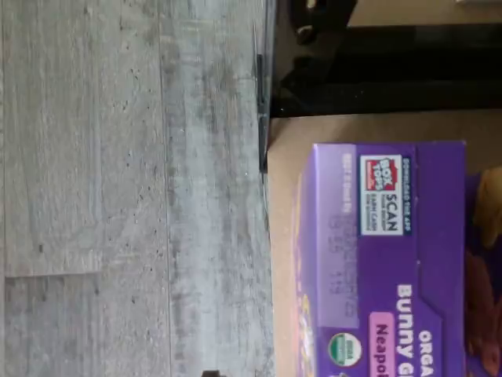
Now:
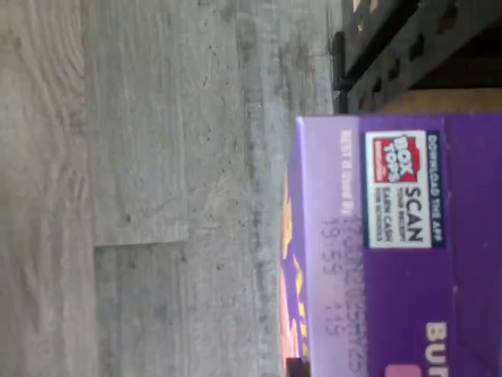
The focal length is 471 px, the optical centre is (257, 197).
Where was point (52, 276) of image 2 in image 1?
out of view
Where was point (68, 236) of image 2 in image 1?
out of view
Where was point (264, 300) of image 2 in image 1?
[181, 335]
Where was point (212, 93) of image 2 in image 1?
[132, 118]
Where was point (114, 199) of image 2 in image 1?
[27, 226]
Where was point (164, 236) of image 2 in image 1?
[77, 266]
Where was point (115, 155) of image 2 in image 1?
[30, 182]
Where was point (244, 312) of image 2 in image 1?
[159, 349]
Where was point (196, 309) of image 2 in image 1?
[108, 345]
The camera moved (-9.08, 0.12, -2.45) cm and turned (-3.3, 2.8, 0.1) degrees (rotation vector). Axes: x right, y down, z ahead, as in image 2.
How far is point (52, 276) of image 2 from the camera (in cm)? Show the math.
In image 1: out of view, so can't triangulate
Depth ≈ 42.7 cm
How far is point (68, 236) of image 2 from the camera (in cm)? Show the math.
In image 1: out of view, so can't triangulate
Depth ≈ 42.9 cm
